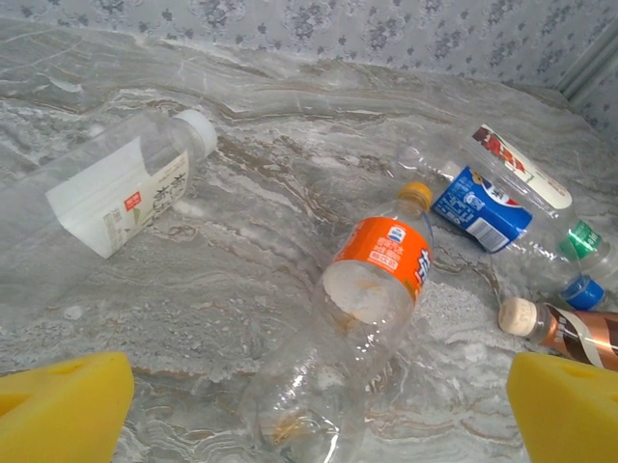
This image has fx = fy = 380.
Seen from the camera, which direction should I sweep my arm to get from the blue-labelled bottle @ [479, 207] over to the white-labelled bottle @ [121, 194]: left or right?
left
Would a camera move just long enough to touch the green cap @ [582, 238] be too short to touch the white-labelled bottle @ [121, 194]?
no
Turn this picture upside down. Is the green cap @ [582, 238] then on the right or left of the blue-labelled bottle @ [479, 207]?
left
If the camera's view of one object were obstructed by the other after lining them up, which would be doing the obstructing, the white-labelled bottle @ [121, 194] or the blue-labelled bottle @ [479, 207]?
the white-labelled bottle
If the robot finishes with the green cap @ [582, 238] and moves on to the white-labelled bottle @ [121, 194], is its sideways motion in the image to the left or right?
left
